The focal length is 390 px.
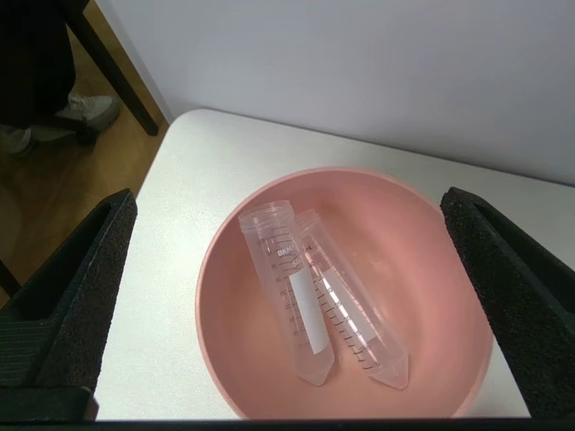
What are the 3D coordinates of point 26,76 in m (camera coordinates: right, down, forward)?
(-0.622, -0.332, 0.870)

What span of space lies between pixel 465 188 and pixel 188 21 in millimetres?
228

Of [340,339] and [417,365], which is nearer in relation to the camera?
[417,365]

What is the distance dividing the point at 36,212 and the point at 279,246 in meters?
1.235

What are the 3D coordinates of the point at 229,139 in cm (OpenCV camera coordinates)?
(-4.9, -6.4, 32.4)

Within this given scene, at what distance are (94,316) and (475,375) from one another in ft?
0.567

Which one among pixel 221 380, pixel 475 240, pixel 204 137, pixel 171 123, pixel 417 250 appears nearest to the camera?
pixel 475 240

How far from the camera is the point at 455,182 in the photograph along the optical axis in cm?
30.0

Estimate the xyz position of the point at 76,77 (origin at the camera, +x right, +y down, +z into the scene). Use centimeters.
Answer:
(-77.1, -50.6, 135.2)

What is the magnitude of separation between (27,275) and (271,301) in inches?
45.55

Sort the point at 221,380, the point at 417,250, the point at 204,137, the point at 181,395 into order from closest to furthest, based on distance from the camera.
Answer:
the point at 221,380
the point at 417,250
the point at 181,395
the point at 204,137

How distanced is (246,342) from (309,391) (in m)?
0.048

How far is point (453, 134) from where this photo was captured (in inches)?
10.92

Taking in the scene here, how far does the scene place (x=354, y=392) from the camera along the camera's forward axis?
0.773ft

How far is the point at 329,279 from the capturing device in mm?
256

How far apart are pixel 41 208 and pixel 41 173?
0.437 ft

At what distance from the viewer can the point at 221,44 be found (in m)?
0.248

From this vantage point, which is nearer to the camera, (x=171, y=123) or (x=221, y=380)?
(x=221, y=380)

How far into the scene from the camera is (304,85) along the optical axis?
268 mm

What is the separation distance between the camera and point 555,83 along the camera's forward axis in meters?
0.214

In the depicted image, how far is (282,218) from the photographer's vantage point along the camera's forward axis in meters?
0.246

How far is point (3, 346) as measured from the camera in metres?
0.065
